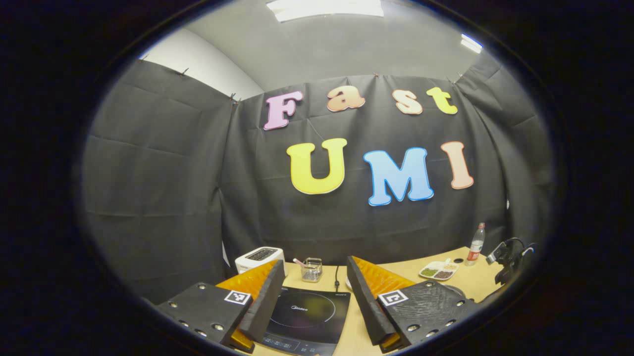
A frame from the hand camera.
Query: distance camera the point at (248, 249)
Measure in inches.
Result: It's about 35.8 in away.
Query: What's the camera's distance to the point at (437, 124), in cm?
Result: It's 74.5 cm away.
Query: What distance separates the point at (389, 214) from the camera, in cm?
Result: Maybe 76.6 cm.
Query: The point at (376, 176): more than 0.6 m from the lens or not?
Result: yes
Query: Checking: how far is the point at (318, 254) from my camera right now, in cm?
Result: The point at (318, 254) sits about 83.0 cm away.
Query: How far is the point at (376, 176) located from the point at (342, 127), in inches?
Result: It comes to 15.7 in.
